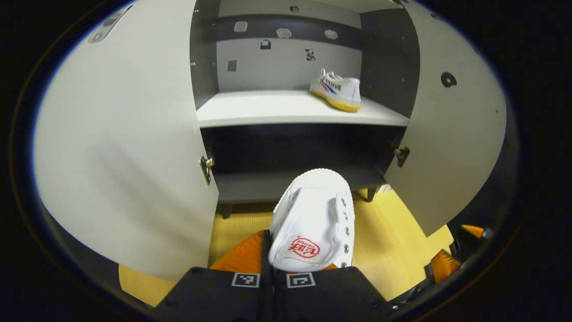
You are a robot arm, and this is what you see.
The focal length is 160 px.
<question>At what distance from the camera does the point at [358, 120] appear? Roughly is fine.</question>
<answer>about 27 cm</answer>
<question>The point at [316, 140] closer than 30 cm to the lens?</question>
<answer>nope</answer>
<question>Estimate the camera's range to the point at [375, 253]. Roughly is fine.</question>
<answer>about 32 cm</answer>
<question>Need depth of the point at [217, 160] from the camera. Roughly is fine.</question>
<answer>about 43 cm</answer>
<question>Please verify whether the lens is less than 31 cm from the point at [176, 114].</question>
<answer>yep</answer>
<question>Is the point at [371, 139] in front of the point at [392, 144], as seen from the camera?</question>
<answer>nope</answer>
